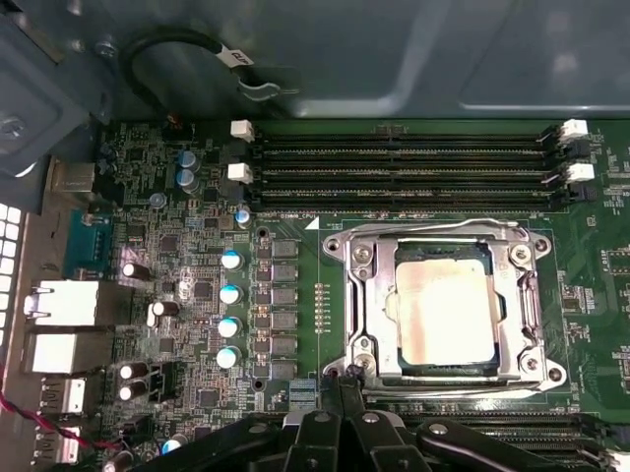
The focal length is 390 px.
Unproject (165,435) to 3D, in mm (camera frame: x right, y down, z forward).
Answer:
(-63, 82, 164)

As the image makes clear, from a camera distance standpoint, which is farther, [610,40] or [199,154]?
[199,154]

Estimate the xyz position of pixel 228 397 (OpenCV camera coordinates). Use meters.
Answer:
(-0.036, 0.067, 0.167)

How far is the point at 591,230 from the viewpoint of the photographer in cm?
17.9

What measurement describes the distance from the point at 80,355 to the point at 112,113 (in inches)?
4.41

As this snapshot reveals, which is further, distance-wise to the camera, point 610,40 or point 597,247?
point 597,247

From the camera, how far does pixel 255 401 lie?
166mm

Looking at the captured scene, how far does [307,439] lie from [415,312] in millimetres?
85

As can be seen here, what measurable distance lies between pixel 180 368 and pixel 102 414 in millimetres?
38

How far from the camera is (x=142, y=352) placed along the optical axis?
171 millimetres

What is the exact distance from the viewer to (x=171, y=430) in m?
0.17

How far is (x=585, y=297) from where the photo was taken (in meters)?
0.17

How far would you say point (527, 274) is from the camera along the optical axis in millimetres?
170

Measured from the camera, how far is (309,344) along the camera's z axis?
17.0 centimetres

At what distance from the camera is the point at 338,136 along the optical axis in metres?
0.18

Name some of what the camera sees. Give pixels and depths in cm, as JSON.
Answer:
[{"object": "motherboard socket", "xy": [359, 306], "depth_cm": 16.8}]

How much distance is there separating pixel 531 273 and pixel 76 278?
200 mm

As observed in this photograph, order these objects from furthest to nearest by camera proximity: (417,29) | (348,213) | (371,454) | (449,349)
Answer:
1. (348,213)
2. (449,349)
3. (417,29)
4. (371,454)
